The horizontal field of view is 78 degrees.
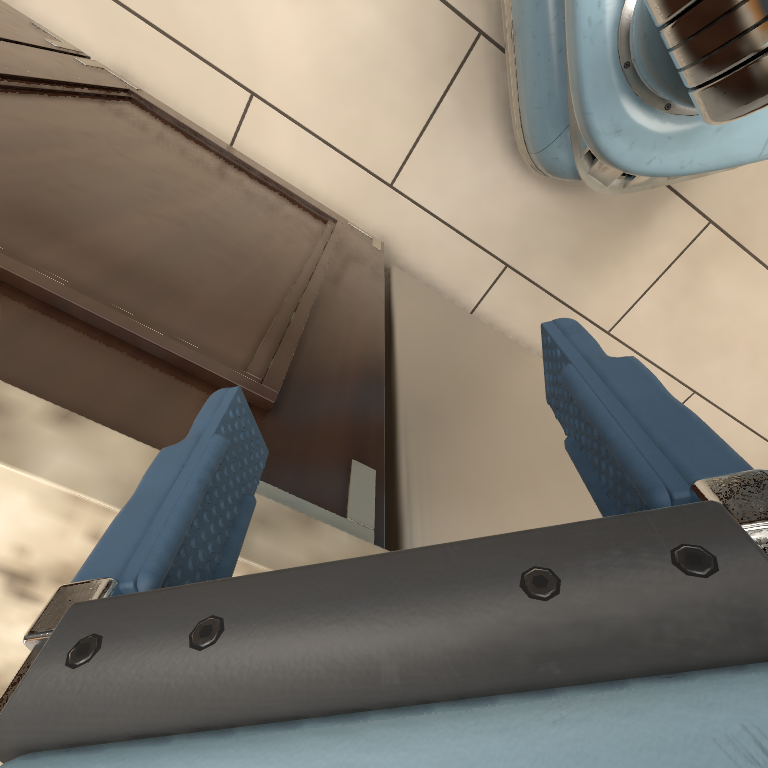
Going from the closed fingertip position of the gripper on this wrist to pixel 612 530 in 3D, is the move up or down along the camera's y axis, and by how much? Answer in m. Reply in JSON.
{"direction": "down", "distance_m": 0.016}

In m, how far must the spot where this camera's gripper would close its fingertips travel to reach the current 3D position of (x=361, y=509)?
0.134

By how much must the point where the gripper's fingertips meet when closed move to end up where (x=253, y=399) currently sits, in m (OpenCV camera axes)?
(-0.083, 0.007, 0.135)

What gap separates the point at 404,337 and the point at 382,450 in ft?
1.159

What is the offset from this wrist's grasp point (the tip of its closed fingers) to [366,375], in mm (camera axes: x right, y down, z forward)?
(-19, -10, 257)

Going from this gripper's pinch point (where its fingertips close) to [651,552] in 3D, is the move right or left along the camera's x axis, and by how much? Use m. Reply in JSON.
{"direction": "right", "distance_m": 0.029}

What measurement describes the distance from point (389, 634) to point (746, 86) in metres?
0.399

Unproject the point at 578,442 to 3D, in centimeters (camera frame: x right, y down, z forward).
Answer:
(5.1, 1.5, 12.5)

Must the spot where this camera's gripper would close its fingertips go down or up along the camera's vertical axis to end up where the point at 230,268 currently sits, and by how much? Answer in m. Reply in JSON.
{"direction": "up", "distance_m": 0.107}

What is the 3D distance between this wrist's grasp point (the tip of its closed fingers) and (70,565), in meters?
0.137

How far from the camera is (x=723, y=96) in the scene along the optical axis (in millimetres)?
313

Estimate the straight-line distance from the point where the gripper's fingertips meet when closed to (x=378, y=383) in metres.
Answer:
0.258

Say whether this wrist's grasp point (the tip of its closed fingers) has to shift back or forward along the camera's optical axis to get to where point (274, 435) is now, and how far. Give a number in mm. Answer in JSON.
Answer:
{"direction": "forward", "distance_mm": 126}

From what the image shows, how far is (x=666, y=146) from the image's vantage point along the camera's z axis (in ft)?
1.645

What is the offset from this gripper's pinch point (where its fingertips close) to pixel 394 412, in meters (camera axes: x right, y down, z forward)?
(0.008, 0.027, 0.335)

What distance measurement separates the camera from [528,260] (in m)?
1.019

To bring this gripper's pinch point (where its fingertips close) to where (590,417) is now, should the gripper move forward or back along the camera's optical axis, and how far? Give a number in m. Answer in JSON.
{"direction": "back", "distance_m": 0.052}

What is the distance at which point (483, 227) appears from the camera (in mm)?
985

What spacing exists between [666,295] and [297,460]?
42.00 inches

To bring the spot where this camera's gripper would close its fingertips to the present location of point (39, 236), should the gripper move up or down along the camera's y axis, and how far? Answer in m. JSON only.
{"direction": "up", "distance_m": 0.097}
